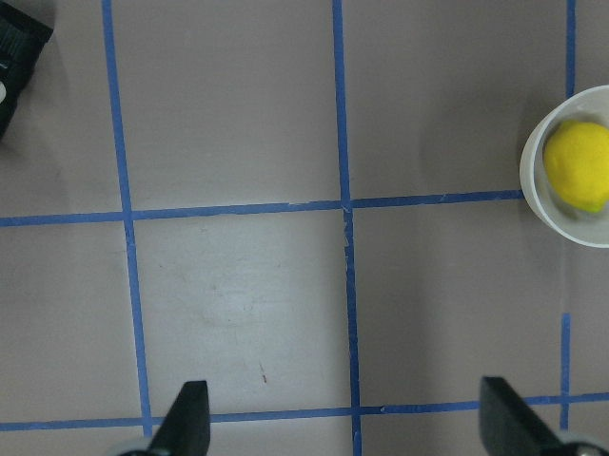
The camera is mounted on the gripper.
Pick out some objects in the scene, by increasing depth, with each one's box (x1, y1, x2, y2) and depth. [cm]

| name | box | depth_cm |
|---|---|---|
| yellow ball | [543, 121, 609, 213] | 42.3 |
| white bowl | [520, 86, 609, 248] | 43.2 |
| black plastic object | [0, 2, 53, 138] | 44.1 |

